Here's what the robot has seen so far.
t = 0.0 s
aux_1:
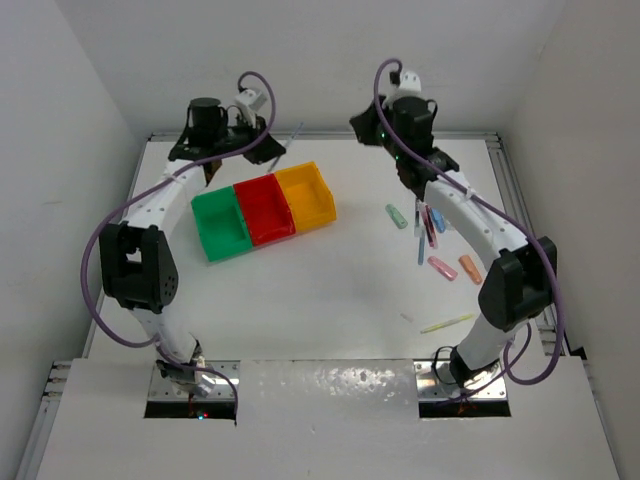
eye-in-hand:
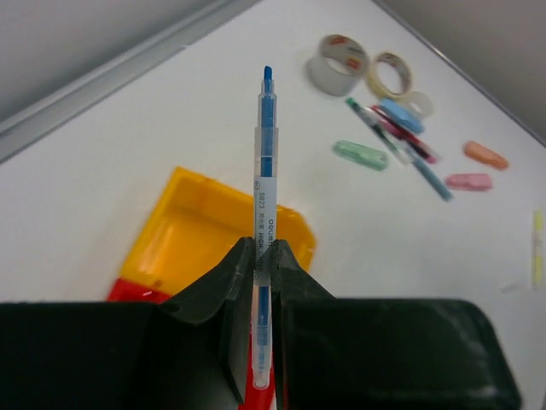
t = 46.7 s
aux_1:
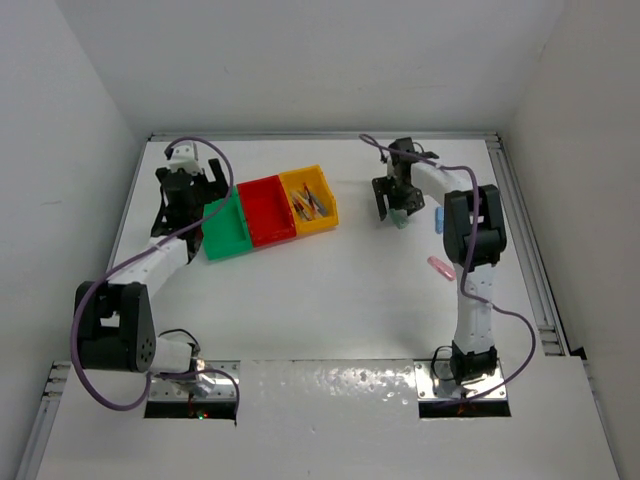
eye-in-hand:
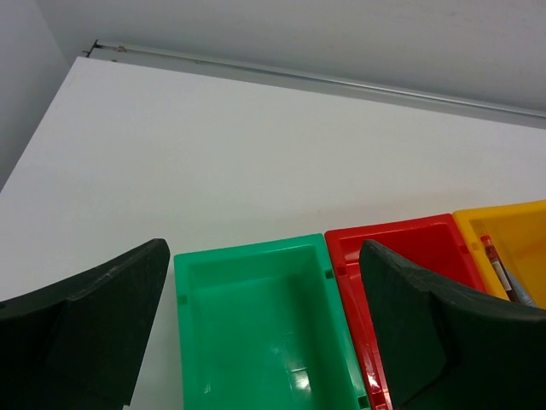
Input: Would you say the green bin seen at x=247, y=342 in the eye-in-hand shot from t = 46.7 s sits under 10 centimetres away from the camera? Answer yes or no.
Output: No.
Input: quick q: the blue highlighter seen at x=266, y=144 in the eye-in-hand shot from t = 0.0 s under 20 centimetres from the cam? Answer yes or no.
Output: Yes.
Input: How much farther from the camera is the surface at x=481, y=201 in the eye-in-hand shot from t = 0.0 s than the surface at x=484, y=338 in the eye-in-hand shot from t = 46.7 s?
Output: 47.6 centimetres.
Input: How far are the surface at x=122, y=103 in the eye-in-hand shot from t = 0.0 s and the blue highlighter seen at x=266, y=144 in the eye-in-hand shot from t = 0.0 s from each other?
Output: 36.3 centimetres.
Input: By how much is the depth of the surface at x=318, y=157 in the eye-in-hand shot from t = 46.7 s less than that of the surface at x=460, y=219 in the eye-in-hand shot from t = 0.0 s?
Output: 11.3 centimetres.
